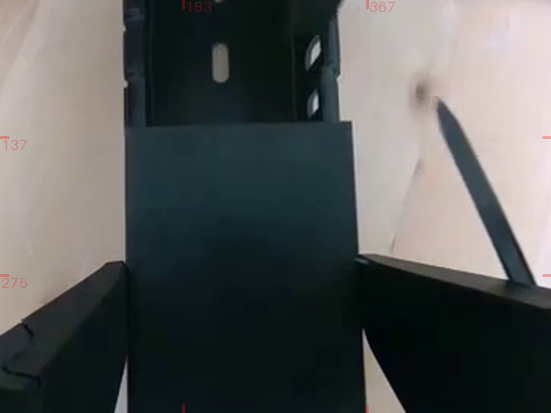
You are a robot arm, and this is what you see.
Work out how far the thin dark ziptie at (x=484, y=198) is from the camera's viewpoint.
16.8 centimeters, roughly.
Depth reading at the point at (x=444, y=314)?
The camera is 8.4 centimeters from the point at (x=444, y=314).
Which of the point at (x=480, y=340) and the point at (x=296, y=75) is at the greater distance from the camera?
The point at (x=296, y=75) is further.
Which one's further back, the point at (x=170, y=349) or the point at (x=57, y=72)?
The more distant is the point at (x=57, y=72).
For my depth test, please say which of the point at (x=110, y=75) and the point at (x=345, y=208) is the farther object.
The point at (x=110, y=75).
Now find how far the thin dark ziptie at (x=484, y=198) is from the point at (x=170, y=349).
Roughly 11.4 centimeters in a straight line.
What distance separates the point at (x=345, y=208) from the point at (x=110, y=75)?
Around 9.1 centimeters.
